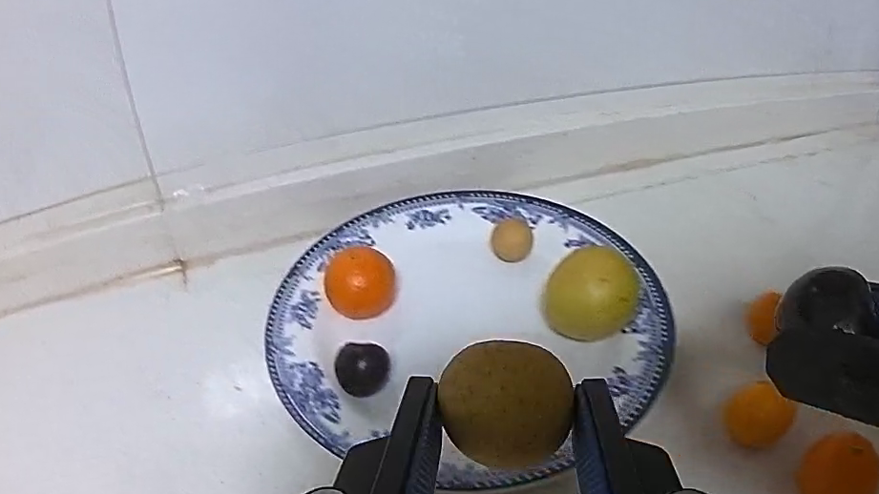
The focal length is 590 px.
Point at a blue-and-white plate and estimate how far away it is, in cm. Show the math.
Position in the image: (294, 310)
Opposite edges: (265, 335), (667, 300)
Span in the image = sqrt((667 - 265)^2 + (335 - 300)^2) = 404 px
Real span: about 22.1 cm
Depth = focal length * real span / span in the image = 590 * 22.1 / 404 = 32.3 cm
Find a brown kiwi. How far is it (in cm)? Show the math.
Position in the image: (506, 402)
Opposite edges: (438, 404), (573, 404)
Span in the image = 573 - 438 = 135 px
Real span: about 2.7 cm
Depth = focal length * real span / span in the image = 590 * 2.7 / 135 = 11.8 cm
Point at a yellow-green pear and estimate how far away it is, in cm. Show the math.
Position in the image: (592, 293)
Opposite edges: (558, 335), (626, 256)
Span in the image = sqrt((626 - 558)^2 + (335 - 256)^2) = 104 px
Real span: about 5.4 cm
Depth = focal length * real span / span in the image = 590 * 5.4 / 104 = 30.6 cm
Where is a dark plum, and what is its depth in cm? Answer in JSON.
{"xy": [361, 367], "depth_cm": 26.8}
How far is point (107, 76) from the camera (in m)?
0.274
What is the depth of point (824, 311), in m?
0.126
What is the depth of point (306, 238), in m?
0.378
